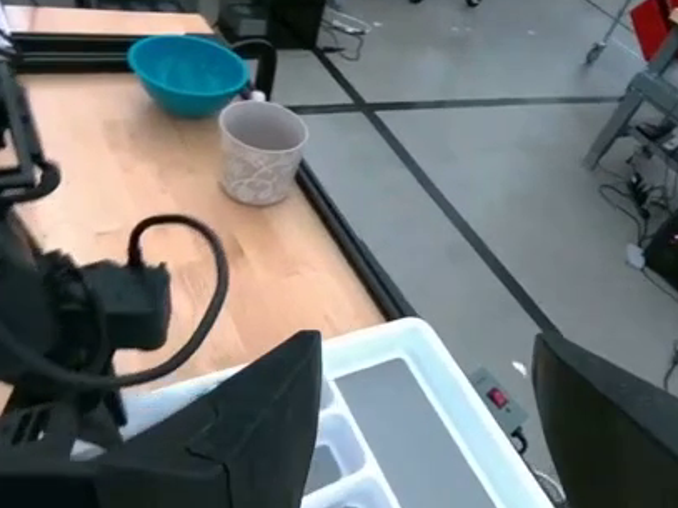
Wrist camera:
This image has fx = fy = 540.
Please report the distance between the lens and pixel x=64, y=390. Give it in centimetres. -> 31.9 centimetres
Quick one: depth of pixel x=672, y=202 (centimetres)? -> 261.8 centimetres
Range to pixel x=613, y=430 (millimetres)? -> 74 millimetres
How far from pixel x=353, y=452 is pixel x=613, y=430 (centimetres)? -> 41.1 centimetres
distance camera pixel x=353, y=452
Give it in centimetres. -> 45.8 centimetres
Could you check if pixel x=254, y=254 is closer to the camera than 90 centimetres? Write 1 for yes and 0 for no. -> 1
